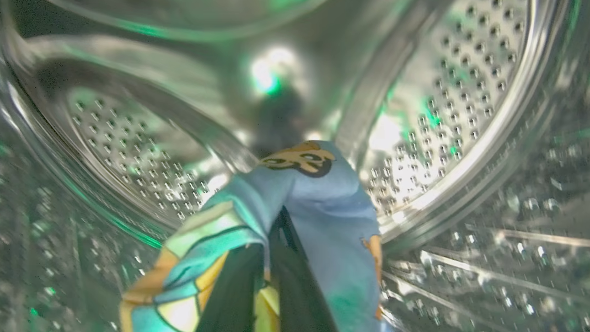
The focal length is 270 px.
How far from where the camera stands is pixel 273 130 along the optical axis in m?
0.284

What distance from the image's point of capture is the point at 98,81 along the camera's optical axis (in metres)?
0.244

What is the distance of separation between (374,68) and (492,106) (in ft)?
0.425

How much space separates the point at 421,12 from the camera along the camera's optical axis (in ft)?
0.771

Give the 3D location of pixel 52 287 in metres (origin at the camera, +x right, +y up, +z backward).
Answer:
(-0.224, -0.113, -0.226)

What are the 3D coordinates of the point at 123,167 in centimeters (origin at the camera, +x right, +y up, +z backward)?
(-20.0, -0.2, -29.7)

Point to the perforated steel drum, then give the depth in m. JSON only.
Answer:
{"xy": [473, 54], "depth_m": 0.255}

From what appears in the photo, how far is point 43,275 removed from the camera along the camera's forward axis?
0.736ft

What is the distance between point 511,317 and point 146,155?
37.9 cm

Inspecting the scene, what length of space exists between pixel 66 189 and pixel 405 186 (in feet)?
1.251

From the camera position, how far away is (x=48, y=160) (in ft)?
0.840

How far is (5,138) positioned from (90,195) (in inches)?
3.87

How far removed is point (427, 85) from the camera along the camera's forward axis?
0.890ft

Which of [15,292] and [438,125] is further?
[438,125]

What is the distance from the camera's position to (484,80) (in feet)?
0.880

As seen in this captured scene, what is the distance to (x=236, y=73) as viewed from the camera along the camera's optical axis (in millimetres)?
254
